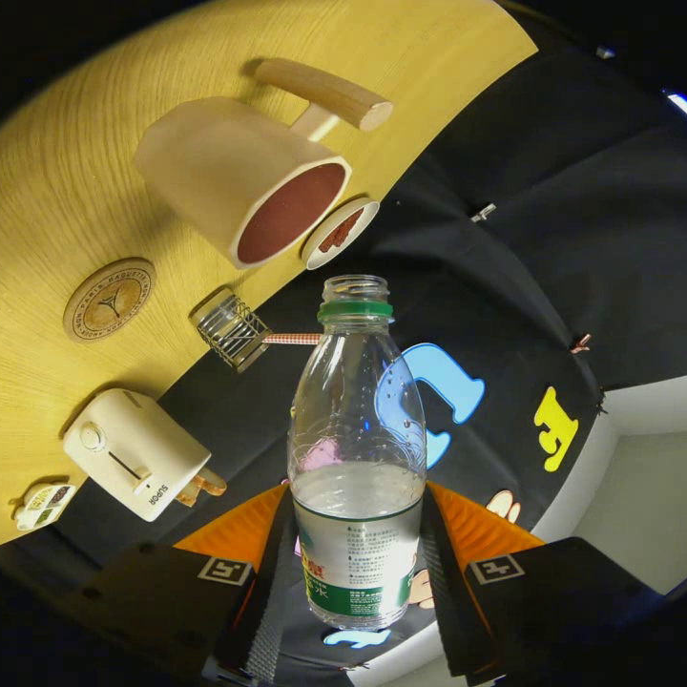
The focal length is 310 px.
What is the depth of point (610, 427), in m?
1.390
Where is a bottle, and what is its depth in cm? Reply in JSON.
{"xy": [357, 449], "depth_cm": 10.2}
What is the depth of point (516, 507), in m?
0.940
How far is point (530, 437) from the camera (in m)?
1.001
